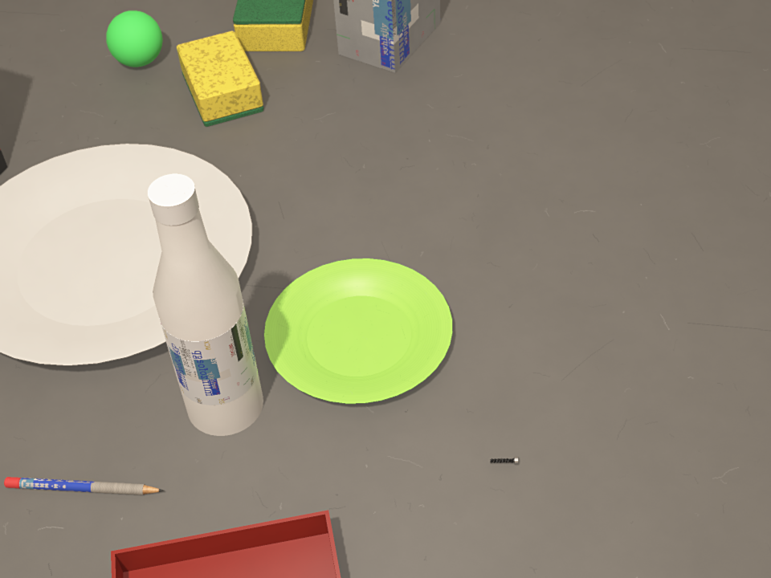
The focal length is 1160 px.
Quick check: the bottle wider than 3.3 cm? Yes.
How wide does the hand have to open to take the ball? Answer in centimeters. 5.5 cm.
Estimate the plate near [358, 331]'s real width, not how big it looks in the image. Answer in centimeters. 15.1 cm.
